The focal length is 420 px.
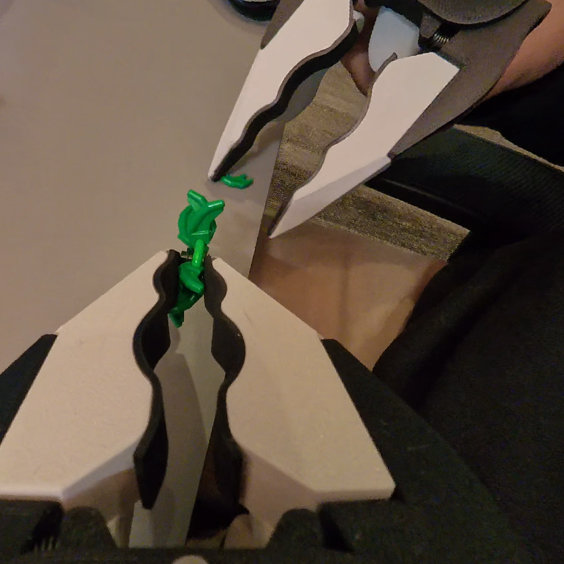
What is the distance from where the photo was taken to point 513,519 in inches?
6.10

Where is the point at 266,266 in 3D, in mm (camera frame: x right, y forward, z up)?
(-13, 271, 10)

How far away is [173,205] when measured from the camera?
20.9 cm

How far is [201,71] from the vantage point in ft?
0.89

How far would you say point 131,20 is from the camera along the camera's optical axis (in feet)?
0.89

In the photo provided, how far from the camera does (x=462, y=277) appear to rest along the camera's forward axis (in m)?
0.29

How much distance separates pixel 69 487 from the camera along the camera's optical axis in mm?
58

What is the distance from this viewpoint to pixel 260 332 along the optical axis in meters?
0.10

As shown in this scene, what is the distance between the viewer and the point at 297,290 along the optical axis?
27.0 centimetres

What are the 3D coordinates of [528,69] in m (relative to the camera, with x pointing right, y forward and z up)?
(0.119, 0.245, 0.107)

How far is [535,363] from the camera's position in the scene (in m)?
0.18
